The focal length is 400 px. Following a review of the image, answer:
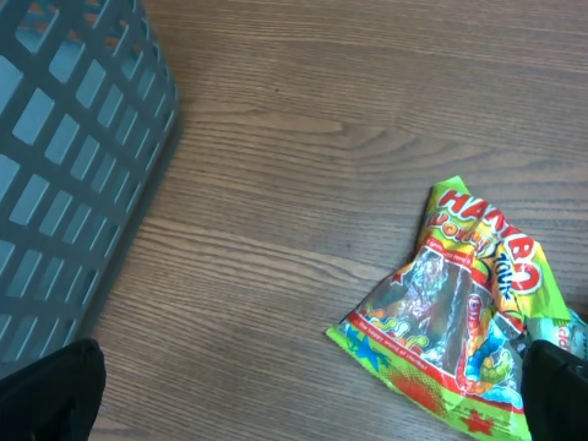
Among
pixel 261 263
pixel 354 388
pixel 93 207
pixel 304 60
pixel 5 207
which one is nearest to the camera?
pixel 5 207

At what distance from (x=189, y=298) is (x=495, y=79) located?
0.333m

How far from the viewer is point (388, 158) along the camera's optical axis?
1.130 feet

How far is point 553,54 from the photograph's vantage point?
0.356 meters

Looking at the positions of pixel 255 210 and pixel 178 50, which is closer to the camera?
pixel 255 210

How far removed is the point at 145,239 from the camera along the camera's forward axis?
35.1cm

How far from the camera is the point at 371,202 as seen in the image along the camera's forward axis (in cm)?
33.4

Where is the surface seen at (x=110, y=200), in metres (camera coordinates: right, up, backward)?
(-0.127, 0.014, -0.280)

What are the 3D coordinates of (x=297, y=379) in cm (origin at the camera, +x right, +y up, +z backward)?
(0.3, -12.0, -29.9)

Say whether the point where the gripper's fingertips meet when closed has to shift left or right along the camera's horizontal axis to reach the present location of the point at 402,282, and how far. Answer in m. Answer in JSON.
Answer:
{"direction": "right", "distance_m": 0.075}

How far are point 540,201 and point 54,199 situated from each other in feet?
1.141

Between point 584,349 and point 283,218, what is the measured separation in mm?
232

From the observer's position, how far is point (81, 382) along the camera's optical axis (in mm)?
81

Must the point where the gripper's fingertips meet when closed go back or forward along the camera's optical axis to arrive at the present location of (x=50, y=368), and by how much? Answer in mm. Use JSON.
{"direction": "back", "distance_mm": 20}

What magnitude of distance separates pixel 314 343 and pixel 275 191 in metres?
0.131

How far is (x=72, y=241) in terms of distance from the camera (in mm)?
254

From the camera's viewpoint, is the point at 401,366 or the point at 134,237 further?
the point at 134,237

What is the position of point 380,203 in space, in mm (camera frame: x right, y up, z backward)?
(73, 14, -333)

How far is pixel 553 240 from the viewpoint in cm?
30.5

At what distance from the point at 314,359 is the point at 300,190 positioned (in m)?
0.139

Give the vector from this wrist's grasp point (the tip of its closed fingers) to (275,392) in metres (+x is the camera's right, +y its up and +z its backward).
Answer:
(-0.017, -0.095, -0.203)

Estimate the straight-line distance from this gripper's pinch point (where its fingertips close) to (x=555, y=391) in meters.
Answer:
0.052

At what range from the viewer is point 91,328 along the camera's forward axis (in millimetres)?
327

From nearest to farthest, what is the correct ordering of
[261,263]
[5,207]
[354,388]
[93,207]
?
[5,207], [93,207], [354,388], [261,263]

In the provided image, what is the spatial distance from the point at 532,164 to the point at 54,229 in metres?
0.356

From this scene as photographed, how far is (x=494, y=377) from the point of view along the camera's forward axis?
0.807 feet

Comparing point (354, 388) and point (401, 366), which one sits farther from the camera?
point (354, 388)
